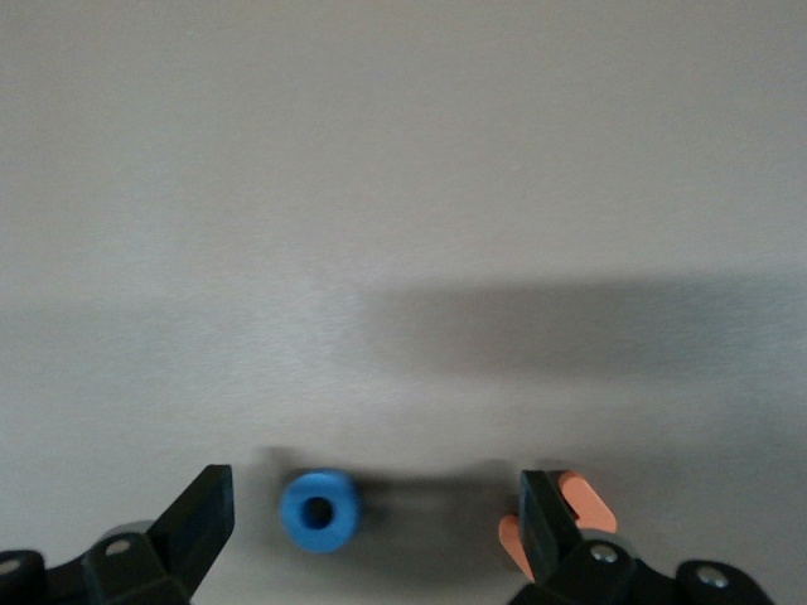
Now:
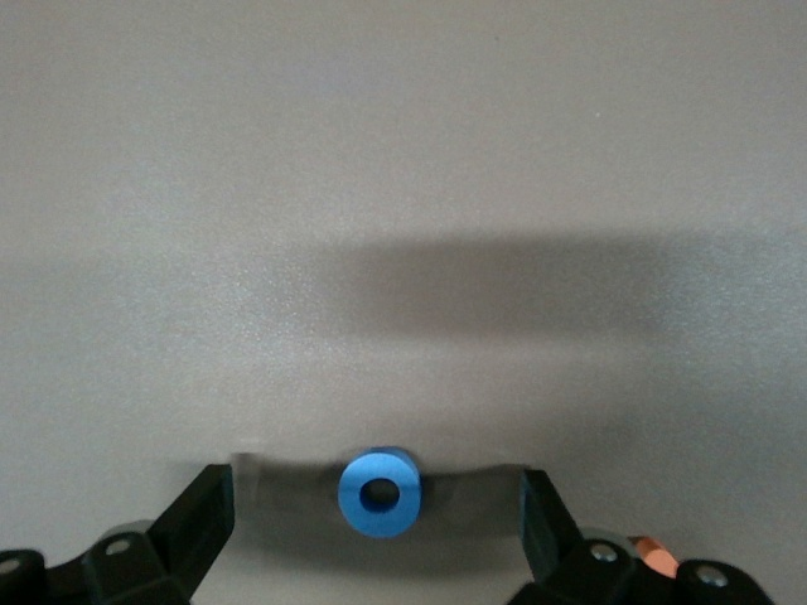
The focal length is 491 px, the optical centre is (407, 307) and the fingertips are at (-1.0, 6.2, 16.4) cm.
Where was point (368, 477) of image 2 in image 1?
[308, 495]
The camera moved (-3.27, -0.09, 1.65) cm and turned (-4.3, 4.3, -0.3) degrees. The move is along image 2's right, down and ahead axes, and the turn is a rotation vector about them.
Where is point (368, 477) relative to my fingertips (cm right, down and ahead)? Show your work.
Match in image 1: (308, 495)
Lens distortion: small
Corrected for the turn = (308, 495) rotated by (4.3, -4.3, 0.3) degrees = (271, 456)
Parallax in x = 271 - 368 = -97 px
Pixels from centre = 271 - 407 = -136 px
Depth = (focal length * move right - pixels from centre * move ahead) / parallax = (491 * (-3.27) - (-136) * 1.65) / (-97) = (-1605.57 - (-224.4)) / (-97) = -1381.17 / (-97) = 14.2 cm
Right of the camera = (x - centre x) * depth / focal length = (368 - 407) * 14.2 / 491 = -1.1 cm
Down from the camera = (y - centre y) * depth / focal length = (477 - 307) * 14.2 / 491 = 4.9 cm
Offset = (right, down, depth) - fingertips = (-1.1, 4.9, 14.2) - (-1.0, 6.2, 16.4) = (-0.1, -1.3, -2.2) cm
Is that point where the fingertips would close? maybe
